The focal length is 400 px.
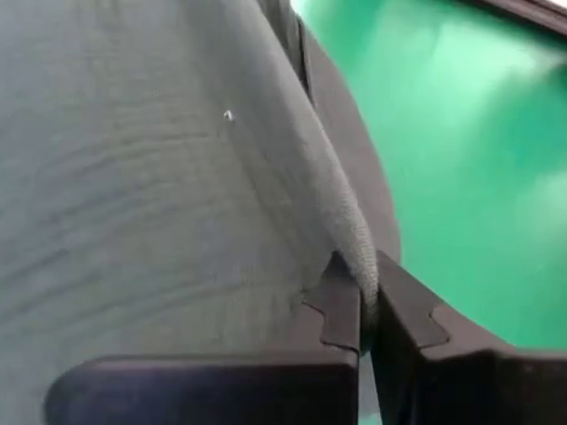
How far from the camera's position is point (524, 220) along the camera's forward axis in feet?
0.955

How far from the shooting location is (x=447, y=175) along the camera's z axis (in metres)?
0.290

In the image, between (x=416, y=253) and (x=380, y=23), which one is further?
(x=380, y=23)

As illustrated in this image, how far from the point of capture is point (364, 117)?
29.6 cm

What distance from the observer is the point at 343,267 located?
9.2 centimetres

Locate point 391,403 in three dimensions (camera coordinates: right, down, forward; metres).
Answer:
(0.021, 0.037, 0.075)

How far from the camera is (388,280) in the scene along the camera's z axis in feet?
0.274

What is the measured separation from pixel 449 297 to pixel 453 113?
6.83 inches

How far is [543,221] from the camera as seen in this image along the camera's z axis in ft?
0.971

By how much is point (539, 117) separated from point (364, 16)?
19.5 centimetres

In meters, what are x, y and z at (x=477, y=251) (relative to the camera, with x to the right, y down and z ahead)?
(0.132, 0.026, 0.260)

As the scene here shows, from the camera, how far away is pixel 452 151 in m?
0.305

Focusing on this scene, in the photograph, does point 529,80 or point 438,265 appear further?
point 529,80

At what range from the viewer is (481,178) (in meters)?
0.300

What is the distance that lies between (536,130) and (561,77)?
116 millimetres

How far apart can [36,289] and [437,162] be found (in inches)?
10.17

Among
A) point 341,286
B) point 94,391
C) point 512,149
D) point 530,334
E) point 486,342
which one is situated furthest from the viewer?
point 512,149

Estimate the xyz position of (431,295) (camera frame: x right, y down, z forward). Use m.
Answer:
(0.029, 0.016, 0.076)

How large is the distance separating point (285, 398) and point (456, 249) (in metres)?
0.249

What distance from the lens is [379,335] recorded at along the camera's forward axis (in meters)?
0.081

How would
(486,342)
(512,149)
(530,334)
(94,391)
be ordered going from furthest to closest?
1. (512,149)
2. (530,334)
3. (486,342)
4. (94,391)

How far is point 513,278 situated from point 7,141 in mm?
299

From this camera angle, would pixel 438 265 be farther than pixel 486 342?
Yes
